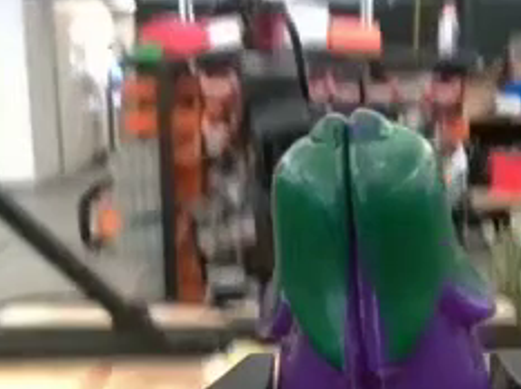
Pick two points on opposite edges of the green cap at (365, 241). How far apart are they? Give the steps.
True size ≈ 3.0 cm
Edge pixels: (318, 124), (411, 355)
Size in the image = √((411 - 318)² + (355 - 124)²) = 249 px
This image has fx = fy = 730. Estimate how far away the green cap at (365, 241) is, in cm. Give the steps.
Depth = focal length × true size / size in the image = 730 × 3.0 / 249 = 8.8 cm
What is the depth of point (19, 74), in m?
4.501
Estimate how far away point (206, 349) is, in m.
0.742
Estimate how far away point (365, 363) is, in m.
0.085
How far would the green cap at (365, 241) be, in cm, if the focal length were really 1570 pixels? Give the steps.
Depth = focal length × true size / size in the image = 1570 × 3.0 / 249 = 18.9 cm
